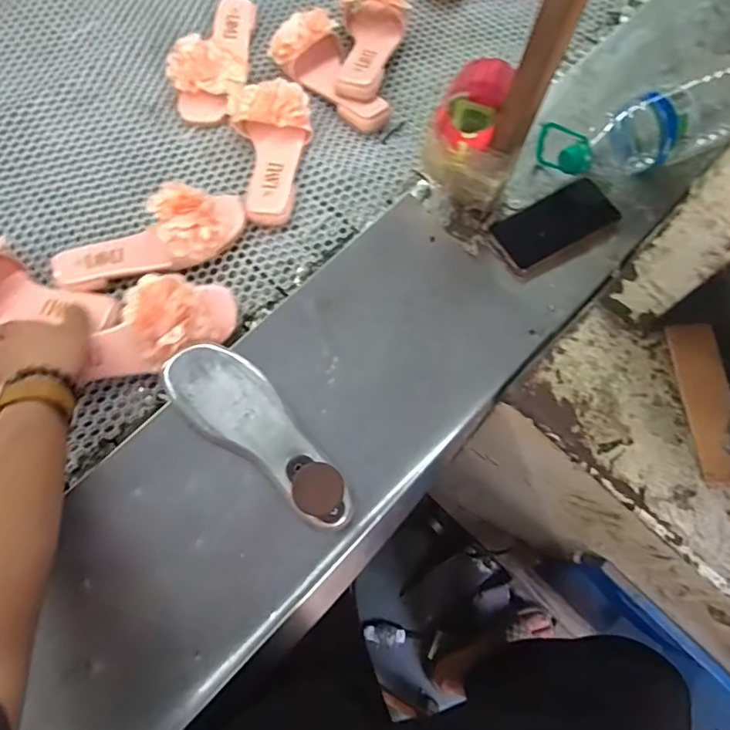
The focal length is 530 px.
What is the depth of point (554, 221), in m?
0.676
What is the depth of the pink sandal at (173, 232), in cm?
65.2
